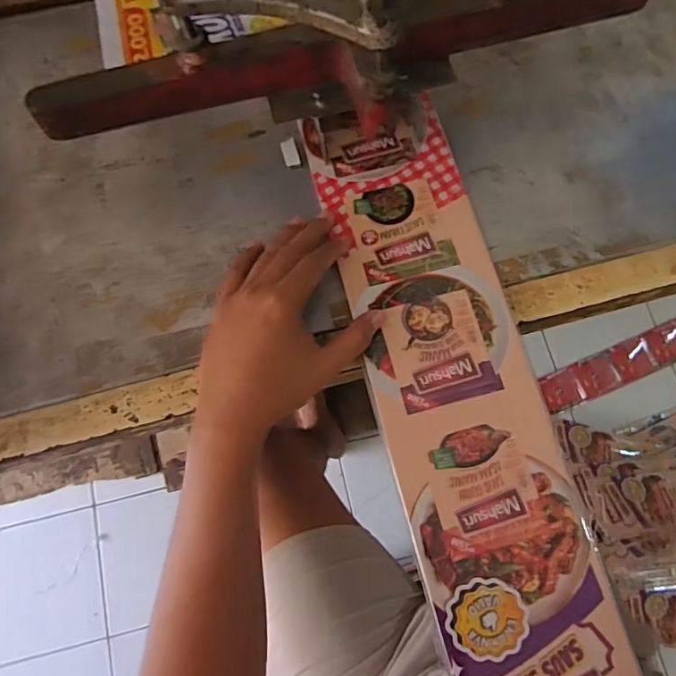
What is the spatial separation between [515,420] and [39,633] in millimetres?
1480

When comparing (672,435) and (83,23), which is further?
(672,435)

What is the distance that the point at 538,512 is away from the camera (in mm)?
350

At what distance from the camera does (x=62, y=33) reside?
0.546 m

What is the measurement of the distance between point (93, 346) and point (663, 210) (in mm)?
484

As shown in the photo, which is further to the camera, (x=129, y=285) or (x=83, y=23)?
(x=83, y=23)

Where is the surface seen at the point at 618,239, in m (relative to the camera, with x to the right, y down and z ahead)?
(0.237, -0.081, 0.421)

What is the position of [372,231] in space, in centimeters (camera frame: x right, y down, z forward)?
(3.1, -8.7, 43.5)

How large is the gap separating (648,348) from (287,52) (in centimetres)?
125.2

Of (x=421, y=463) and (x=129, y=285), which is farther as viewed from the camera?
(x=129, y=285)

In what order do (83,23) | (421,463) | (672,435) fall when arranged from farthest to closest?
(672,435) > (83,23) > (421,463)

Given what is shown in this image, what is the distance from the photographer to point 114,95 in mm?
405

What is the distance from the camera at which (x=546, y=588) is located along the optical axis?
0.333 m

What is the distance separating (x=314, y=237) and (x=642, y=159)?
296 millimetres

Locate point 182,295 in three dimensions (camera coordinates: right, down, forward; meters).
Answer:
(-0.125, -0.033, 0.429)

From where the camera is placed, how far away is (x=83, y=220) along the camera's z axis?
46.0 centimetres

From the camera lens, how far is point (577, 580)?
0.333 meters

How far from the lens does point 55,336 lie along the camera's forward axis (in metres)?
0.420

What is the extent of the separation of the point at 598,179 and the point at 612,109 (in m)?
0.078

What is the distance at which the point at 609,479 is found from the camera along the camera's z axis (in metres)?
1.076

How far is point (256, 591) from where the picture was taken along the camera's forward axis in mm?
385

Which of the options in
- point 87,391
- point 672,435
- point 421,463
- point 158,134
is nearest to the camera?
point 421,463

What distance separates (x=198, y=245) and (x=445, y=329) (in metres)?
0.217
